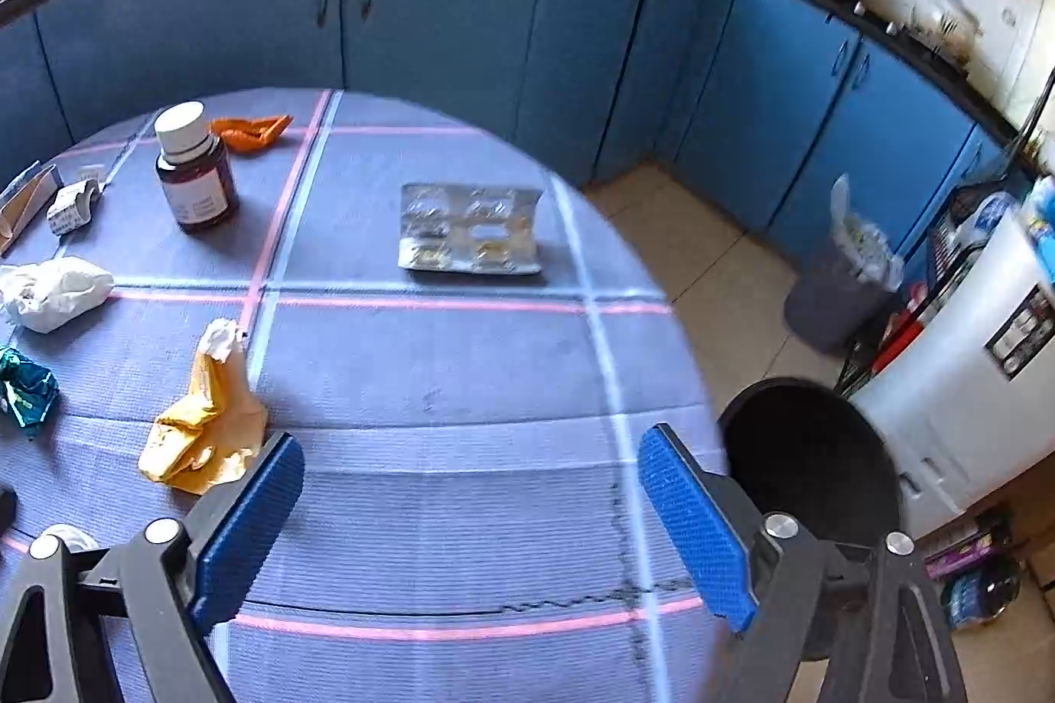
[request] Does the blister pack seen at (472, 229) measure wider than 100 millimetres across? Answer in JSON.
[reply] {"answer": false}
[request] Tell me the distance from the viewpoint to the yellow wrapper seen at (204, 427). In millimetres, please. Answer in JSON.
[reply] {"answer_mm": 160}
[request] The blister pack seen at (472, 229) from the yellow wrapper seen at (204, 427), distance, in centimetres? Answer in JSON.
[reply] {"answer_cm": 16.1}
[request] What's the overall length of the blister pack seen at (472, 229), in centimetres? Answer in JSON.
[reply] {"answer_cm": 7.3}
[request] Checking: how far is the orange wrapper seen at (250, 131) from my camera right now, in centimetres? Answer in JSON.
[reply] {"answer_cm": 30.0}
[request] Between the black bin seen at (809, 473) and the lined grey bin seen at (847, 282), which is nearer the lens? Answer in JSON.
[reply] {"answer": "black bin"}
